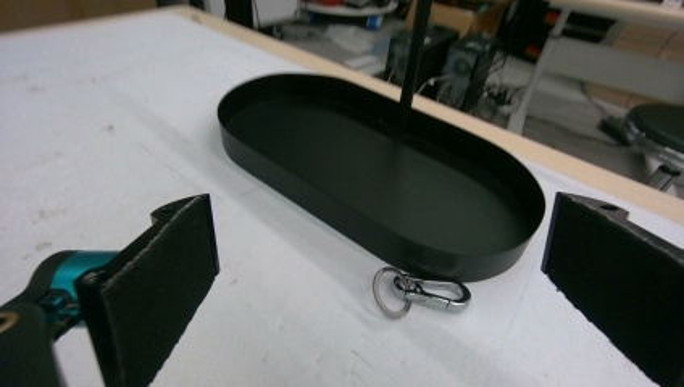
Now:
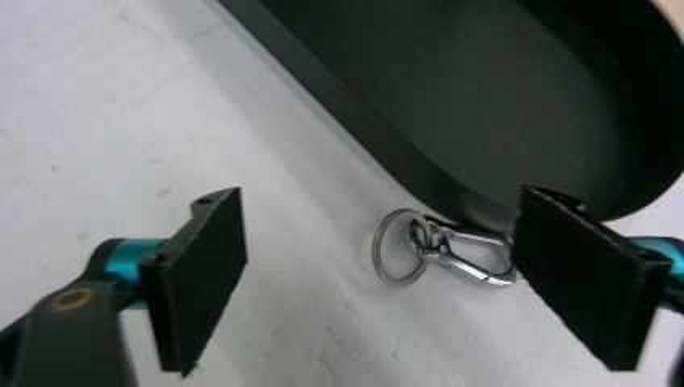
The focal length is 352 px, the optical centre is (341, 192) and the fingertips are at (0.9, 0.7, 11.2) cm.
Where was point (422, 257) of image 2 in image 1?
[406, 297]
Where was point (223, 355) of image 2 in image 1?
[286, 377]
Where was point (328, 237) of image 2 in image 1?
[343, 296]
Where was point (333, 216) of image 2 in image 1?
[345, 284]
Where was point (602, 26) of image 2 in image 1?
[482, 163]
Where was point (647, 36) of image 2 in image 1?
[506, 164]
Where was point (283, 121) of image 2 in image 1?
[303, 234]
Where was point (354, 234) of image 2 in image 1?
[360, 292]
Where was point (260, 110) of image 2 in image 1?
[288, 230]
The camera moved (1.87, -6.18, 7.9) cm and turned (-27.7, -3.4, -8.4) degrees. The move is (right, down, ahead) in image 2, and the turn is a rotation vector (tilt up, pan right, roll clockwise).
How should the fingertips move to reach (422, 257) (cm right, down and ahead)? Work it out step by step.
Match in image 1: (406, 297)
Lens distortion: small
With the camera's turn undone = (406, 297) rotated by (27.7, 3.4, 8.4) degrees = (423, 134)
Parallax in y = 134 − 257 = -123 px
Pixels from centre = 134 − 192 = -58 px
Depth = (focal length × move down − pixels from centre × move ahead) ÷ parallax = (352 × (-6.18) − (-58) × 7.9) ÷ (-123) = (-2175.36 − (-458.2)) ÷ (-123) = -1717.16 ÷ (-123) = 14.0 cm
Right of the camera = (x − centre x) × depth ÷ focal length = (422 − 341) × 14.0 ÷ 352 = 3.2 cm
Down from the camera = (y − centre y) × depth ÷ focal length = (257 − 192) × 14.0 ÷ 352 = 2.6 cm
Offset = (right, down, depth) − fingertips = (3.2, 2.6, 14.0) − (0.9, 0.7, 11.2) = (2.3, 1.9, 2.8) cm
Is that point where the fingertips would close? no
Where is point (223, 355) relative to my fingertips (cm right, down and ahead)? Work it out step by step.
Match in image 1: (286, 377)
Lens distortion: small
With the camera's turn undone = (286, 377) rotated by (27.7, 3.4, 8.4) degrees = (301, 185)
Parallax in y = 185 − 355 = -170 px
Pixels from centre = 185 − 192 = -7 px
Depth = (focal length × move down − pixels from centre × move ahead) ÷ parallax = (352 × (-6.18) − (-7) × 7.9) ÷ (-170) = (-2175.36 − (-55.3)) ÷ (-170) = -2120.06 ÷ (-170) = 12.5 cm
Right of the camera = (x − centre x) × depth ÷ focal length = (223 − 341) × 12.5 ÷ 352 = -4.2 cm
Down from the camera = (y − centre y) × depth ÷ focal length = (355 − 192) × 12.5 ÷ 352 = 5.8 cm
Offset = (right, down, depth) − fingertips = (-4.2, 5.8, 12.5) − (0.9, 0.7, 11.2) = (-5.1, 5.1, 1.3) cm
Is that point where the fingertips would close? no
